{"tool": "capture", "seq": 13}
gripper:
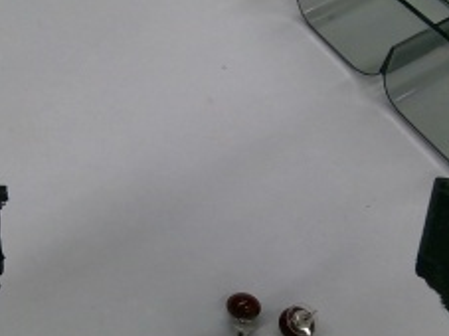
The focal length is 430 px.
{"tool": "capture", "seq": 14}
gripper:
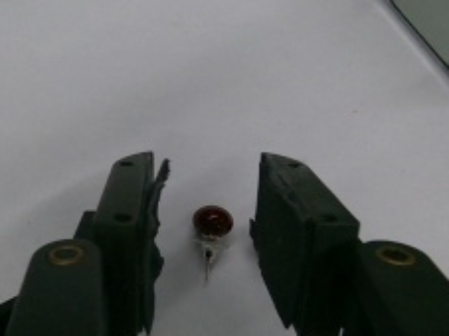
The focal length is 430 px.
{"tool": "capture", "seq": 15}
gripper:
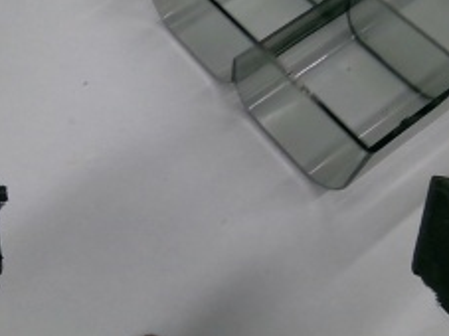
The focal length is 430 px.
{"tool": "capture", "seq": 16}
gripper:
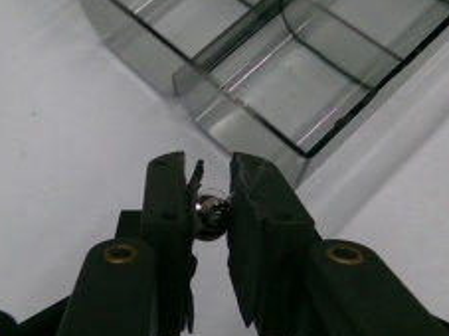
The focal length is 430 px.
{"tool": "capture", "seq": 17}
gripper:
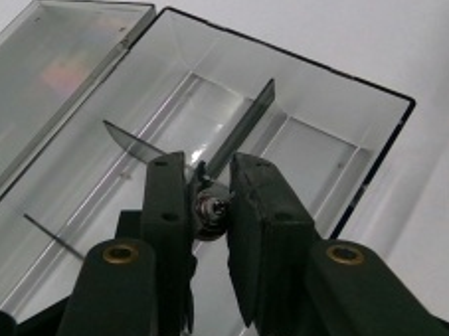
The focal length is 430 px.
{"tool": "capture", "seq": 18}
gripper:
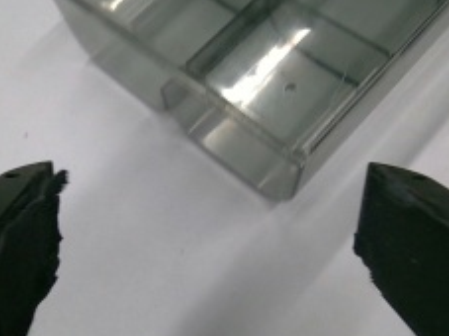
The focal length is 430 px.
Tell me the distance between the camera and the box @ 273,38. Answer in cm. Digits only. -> 19.6
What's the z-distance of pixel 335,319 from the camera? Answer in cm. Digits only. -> 15.0
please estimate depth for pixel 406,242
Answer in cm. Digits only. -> 8.4
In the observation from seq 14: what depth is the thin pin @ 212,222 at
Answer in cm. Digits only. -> 12.3
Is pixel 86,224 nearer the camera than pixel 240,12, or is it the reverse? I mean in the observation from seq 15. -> pixel 86,224
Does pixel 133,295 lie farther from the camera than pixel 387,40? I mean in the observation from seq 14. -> No.
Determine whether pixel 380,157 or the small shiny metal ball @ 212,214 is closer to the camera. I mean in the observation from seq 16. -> small shiny metal ball @ 212,214
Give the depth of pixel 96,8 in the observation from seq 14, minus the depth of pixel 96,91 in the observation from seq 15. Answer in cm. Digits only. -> -3.9
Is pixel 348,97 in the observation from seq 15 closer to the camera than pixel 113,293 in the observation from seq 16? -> No.
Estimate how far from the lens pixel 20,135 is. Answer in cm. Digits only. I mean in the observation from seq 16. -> 18.3
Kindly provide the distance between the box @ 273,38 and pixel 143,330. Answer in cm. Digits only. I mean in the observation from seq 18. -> 13.5
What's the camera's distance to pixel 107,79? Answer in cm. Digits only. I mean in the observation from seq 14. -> 14.2
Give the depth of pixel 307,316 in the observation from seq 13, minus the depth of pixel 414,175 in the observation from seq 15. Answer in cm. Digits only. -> -2.8
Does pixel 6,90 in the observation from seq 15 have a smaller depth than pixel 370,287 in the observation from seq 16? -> No.
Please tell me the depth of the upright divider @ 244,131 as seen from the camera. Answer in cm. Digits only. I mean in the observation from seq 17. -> 20.9
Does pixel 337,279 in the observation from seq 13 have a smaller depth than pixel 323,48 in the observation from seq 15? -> Yes.
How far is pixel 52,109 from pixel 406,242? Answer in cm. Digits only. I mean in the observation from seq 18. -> 16.0
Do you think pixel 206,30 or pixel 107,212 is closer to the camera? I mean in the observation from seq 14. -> pixel 107,212
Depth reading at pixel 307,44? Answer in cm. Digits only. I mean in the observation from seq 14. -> 15.6
